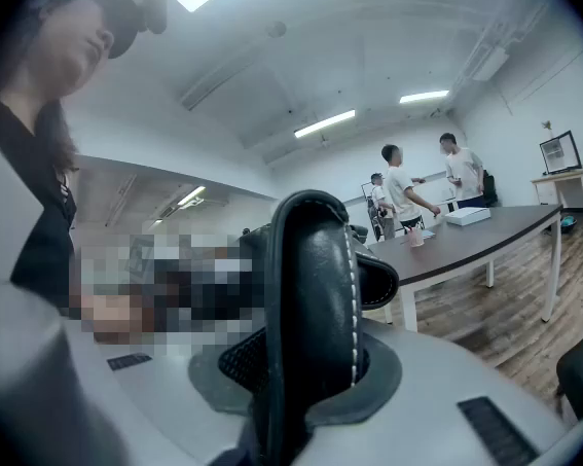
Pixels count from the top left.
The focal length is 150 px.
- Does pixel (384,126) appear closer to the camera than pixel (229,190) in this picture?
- nope
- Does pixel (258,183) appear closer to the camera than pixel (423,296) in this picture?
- nope
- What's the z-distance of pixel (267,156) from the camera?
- approx. 4.19 m
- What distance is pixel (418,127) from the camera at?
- approx. 3.10 m
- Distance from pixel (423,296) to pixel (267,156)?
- approx. 4.61 m
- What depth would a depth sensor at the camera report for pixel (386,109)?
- approx. 2.94 m
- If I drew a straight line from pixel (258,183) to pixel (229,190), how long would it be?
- approx. 0.98 m
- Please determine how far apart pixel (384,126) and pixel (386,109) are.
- approx. 0.57 m
